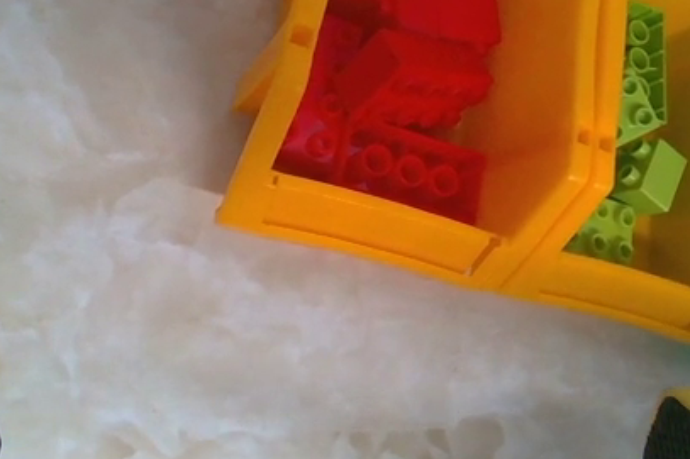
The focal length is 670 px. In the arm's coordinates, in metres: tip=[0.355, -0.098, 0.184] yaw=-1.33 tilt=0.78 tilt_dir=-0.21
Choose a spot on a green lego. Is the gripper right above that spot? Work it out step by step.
Green lego: pixel (650, 168)
Going straight down, the gripper lands at: (133, 364)
Offset right in the image ≈ 0.227 m
Offset up in the image ≈ 0.089 m
Image right, in the arm's axes = (cos(yaw), sin(yaw)) = (cos(-1.33), sin(-1.33)) = (0.238, -0.971)
Image up, in the arm's axes = (-sin(yaw), cos(yaw)) = (0.971, 0.238)
Move = offset right * image right + offset up * image up = 0.227 * (0.238, -0.971) + 0.089 * (0.971, 0.238) = (0.140, -0.199) m
Target = tip + move = (0.355, -0.098) + (0.140, -0.199) = (0.495, -0.297) m
Distance to move = sqrt(0.140^2 + (-0.199)^2) = 0.243 m
Lined up (within 0.02 m)? 0.243 >= 0.02, so no
